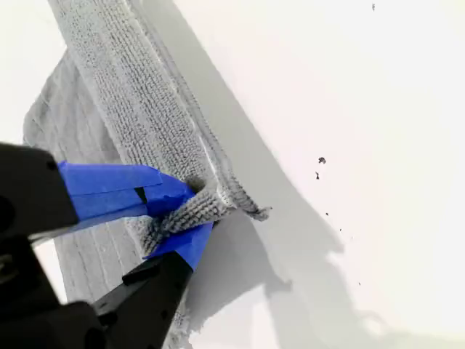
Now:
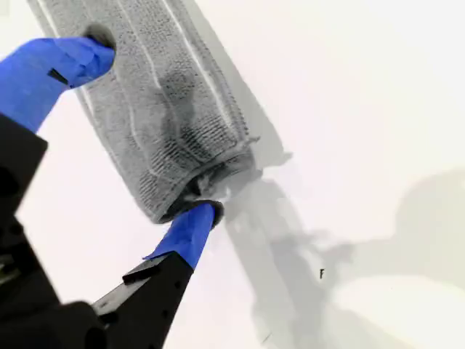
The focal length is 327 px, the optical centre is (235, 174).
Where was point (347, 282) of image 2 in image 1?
out of view
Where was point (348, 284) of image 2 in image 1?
out of view
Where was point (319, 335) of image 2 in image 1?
out of view
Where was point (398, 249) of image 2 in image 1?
out of view
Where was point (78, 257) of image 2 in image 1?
out of view
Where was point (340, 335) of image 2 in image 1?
out of view
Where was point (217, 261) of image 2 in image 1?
out of view
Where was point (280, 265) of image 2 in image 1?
out of view
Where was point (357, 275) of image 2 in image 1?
out of view
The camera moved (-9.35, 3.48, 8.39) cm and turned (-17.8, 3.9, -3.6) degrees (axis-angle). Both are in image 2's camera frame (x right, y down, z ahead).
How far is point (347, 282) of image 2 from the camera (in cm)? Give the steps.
In image 1: out of view, so can't triangulate
Depth ≈ 16.8 cm
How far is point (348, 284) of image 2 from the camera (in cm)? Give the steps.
In image 1: out of view, so can't triangulate
Depth ≈ 16.8 cm
